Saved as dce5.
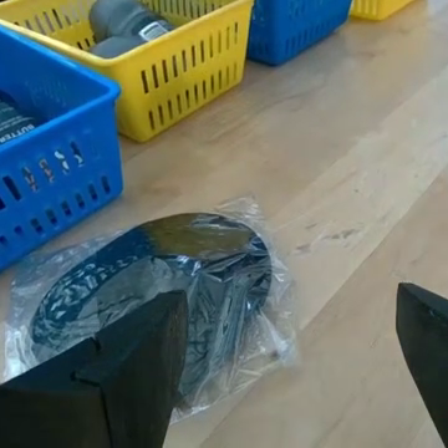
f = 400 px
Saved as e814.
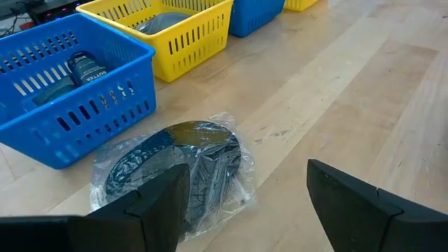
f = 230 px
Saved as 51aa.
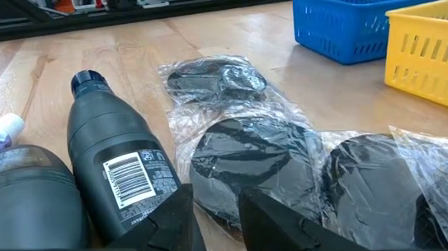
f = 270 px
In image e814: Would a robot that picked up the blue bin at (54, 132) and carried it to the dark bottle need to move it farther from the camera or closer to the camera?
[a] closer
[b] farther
[b] farther
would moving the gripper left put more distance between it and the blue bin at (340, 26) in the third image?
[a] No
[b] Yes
[b] Yes
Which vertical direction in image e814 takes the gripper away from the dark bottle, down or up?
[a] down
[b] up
[a] down
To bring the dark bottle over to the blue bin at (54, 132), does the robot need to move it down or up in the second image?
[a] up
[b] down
[b] down
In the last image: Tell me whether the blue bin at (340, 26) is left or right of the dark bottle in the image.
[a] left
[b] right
[b] right
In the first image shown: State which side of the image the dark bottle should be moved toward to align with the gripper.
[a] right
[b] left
[a] right
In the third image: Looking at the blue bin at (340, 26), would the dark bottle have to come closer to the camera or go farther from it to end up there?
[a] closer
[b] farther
[b] farther
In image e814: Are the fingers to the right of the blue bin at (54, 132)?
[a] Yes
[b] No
[a] Yes
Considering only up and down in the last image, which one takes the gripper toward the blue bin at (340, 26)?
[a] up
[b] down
[a] up
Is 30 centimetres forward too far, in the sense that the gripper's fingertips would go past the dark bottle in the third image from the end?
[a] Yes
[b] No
[a] Yes
